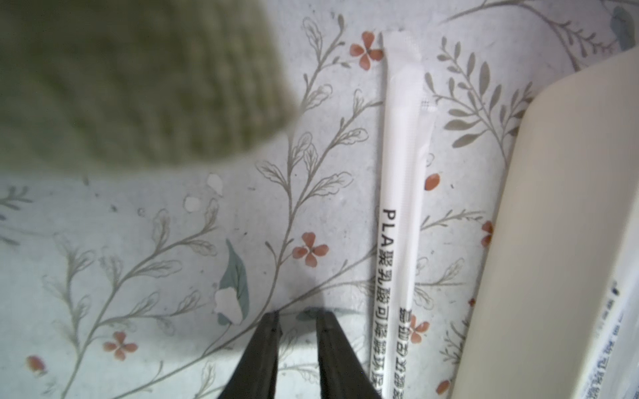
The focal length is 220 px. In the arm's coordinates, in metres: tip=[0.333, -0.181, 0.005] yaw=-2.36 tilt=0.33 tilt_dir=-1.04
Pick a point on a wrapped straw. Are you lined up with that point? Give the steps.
Wrapped straw: at (397, 193)
Going straight down, the gripper lands at: (304, 323)
Error right in the picture ≈ 0.038 m
Error up in the picture ≈ 0.052 m
Picture right, in the arm's axes = (cos(yaw), sin(yaw)) = (cos(-2.36), sin(-2.36)) = (-0.710, -0.704)
Picture up, in the arm's axes = (-sin(yaw), cos(yaw)) = (0.704, -0.710)
Move = error right · picture right + error up · picture up = 0.038 · (-0.710, -0.704) + 0.052 · (0.704, -0.710) = (0.010, -0.064) m
Goal = tip + move = (0.333, -0.181) + (0.010, -0.064) = (0.343, -0.245) m
Distance to move = √(0.010² + (-0.064)²) = 0.065 m
Lined up (within 0.02 m)? 0.065 ≥ 0.02, so no
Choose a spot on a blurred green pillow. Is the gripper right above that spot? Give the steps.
Blurred green pillow: at (137, 79)
Going straight down, the gripper lands at: (304, 323)
Error right in the picture ≈ -0.054 m
Error up in the picture ≈ 0.089 m
Picture right, in the arm's axes = (cos(yaw), sin(yaw)) = (cos(-2.36), sin(-2.36)) = (-0.710, -0.704)
Picture up, in the arm's axes = (-sin(yaw), cos(yaw)) = (0.704, -0.710)
Move = error right · picture right + error up · picture up = -0.054 · (-0.710, -0.704) + 0.089 · (0.704, -0.710) = (0.101, -0.025) m
Goal = tip + move = (0.333, -0.181) + (0.101, -0.025) = (0.434, -0.206) m
Distance to move = √(0.101² + (-0.025)²) = 0.104 m
Lined up (within 0.02 m)? 0.104 ≥ 0.02, so no
